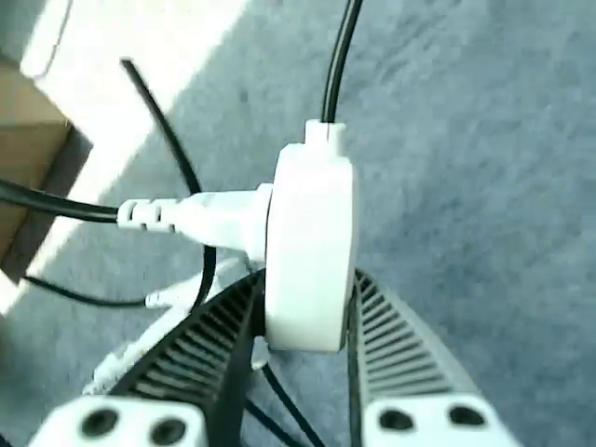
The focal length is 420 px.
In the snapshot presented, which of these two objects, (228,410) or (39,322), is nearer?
(228,410)

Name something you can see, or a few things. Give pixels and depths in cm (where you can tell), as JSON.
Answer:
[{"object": "black cord", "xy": [337, 56]}, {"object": "wooden box", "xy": [28, 158], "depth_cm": 22.8}, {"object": "white outlet socket", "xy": [312, 234], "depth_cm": 10.3}]

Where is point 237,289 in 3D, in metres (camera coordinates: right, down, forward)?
(-0.017, 0.018, 0.118)

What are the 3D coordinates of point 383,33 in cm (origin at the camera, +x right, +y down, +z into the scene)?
(3.4, -7.5, 16.5)

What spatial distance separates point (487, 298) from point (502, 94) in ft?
0.27

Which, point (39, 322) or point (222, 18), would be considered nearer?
point (222, 18)

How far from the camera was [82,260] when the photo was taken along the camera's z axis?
275 mm

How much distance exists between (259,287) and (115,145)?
0.16 meters

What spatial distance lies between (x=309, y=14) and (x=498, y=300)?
0.466ft

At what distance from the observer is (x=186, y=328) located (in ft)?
0.33

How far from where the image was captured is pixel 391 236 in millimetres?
187

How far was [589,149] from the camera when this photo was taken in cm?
14.9

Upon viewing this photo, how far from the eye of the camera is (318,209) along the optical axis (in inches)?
4.03

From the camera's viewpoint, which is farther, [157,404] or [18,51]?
[18,51]

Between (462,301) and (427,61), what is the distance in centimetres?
10.0

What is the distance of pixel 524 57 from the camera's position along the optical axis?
0.490 feet

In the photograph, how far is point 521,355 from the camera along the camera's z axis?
7.00 inches

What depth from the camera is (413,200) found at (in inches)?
7.03
